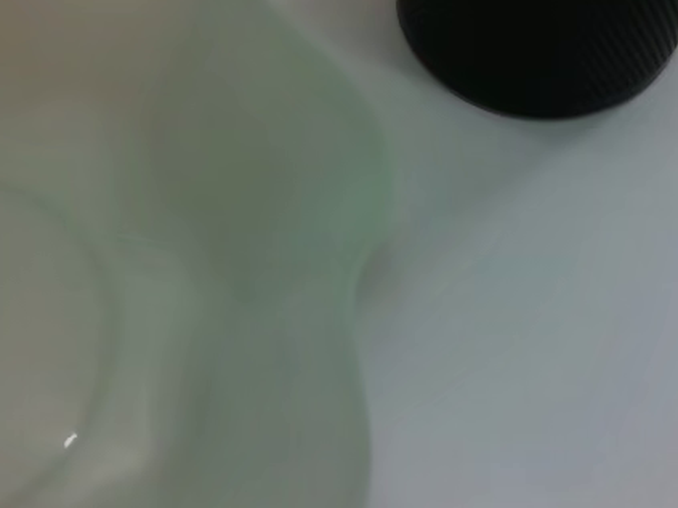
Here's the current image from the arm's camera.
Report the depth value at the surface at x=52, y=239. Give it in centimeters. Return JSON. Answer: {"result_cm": 25}
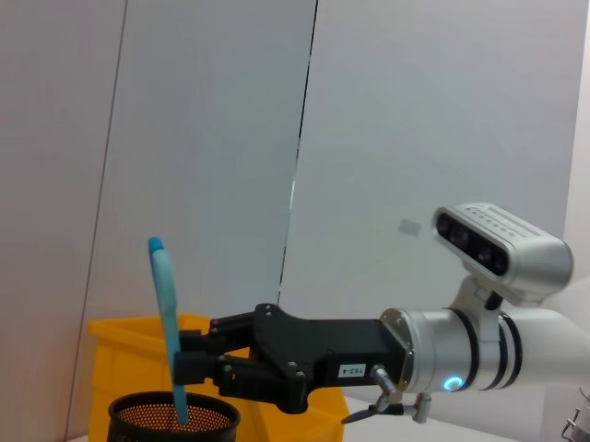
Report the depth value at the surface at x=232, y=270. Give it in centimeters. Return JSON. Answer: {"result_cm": 80}
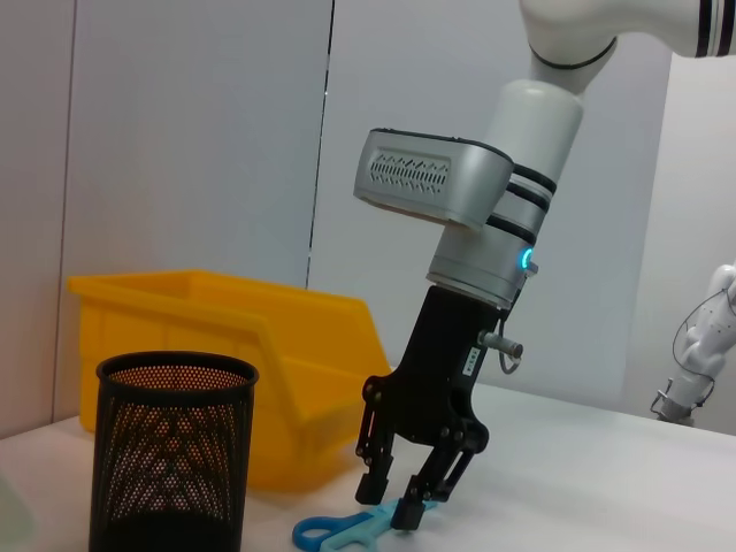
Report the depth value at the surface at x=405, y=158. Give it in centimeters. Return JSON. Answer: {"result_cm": 40}
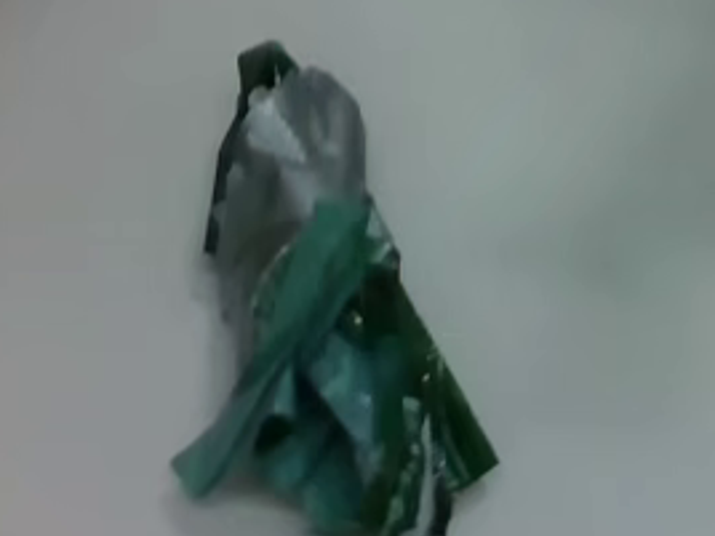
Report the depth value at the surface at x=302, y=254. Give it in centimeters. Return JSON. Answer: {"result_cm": 21}
